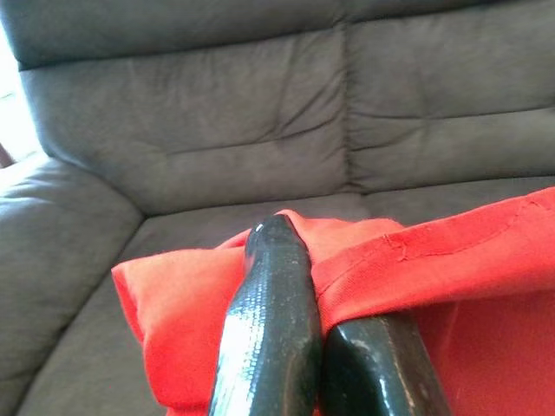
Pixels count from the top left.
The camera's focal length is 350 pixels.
Question: Which sits in front relative to the camera, the point at (171, 282) or the point at (232, 120)?
Answer: the point at (171, 282)

Question: For my depth test, please say which of the point at (79, 391) and the point at (262, 166) is the farther object.
Answer: the point at (262, 166)

Question: Based on this photo, what's the distance between the point at (224, 260) and the point at (171, 282)?
Answer: ~0.015 metres

Question: Looking at this photo, what's the depth of the point at (39, 223)?
Answer: ~0.577 metres

